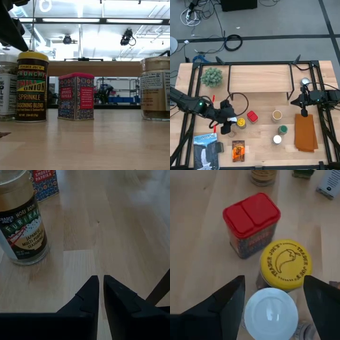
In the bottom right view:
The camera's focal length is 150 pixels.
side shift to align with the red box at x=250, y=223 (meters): left by 0.023
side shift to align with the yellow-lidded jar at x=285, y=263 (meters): right by 0.012
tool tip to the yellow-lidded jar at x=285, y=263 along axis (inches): 1.3
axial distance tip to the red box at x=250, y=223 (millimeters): 87
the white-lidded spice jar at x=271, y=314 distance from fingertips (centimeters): 3.2
